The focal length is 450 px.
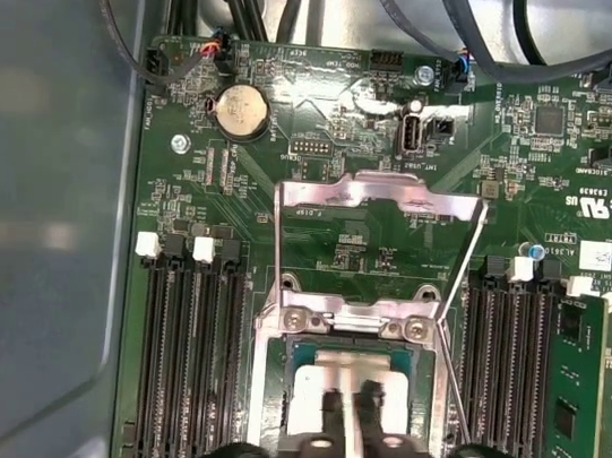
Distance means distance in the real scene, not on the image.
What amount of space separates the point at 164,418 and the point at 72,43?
0.447 feet

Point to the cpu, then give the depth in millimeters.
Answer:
(311, 385), 168 millimeters

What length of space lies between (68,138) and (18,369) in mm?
67

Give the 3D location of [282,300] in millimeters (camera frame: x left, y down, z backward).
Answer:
(9, 27, -173)

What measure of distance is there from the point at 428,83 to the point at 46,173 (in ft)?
0.456

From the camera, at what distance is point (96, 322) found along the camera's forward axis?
16.4 cm

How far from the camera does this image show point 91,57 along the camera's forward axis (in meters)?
0.144

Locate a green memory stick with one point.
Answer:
[572, 389]

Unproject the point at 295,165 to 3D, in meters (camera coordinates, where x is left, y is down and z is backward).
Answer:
(0.004, -0.025, -0.179)

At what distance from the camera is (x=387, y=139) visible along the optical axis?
0.178 m

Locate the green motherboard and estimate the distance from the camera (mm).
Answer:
(335, 248), 178 mm

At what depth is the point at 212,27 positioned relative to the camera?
7.77 inches

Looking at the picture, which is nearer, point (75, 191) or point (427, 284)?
point (75, 191)

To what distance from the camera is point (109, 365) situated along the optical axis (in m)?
0.173

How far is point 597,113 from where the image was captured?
0.577 ft

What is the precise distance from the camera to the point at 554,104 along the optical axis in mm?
177

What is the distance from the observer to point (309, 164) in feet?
0.587

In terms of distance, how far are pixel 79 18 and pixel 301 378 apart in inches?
5.52

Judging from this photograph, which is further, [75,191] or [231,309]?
[231,309]
